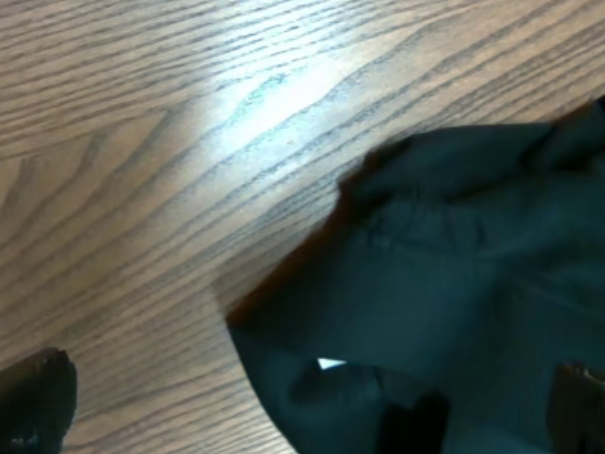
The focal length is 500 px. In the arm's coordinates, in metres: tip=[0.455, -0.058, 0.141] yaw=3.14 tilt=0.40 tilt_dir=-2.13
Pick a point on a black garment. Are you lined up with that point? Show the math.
Black garment: at (538, 252)
Spot straight below the gripper: (245, 233)
Offset right in the image ≈ 0.147 m
Offset up in the image ≈ -0.012 m
Image right, in the arm's axes = (cos(yaw), sin(yaw)) = (cos(3.14), sin(3.14)) = (-1.000, 0.002)
Image up, in the arm's axes = (-sin(yaw), cos(yaw)) = (-0.002, -1.000)
Move = offset right × image right + offset up × image up = 0.147 × (-1.000, 0.002) + (-0.012) × (-0.002, -1.000) = (-0.147, 0.012) m
New position = tip + move = (0.455, -0.058) + (-0.147, 0.012) = (0.308, -0.046) m
Length of the move = √((-0.147)² + 0.012²) = 0.147 m
Lined up (within 0.02 m)? 0.147 ≥ 0.02, so no
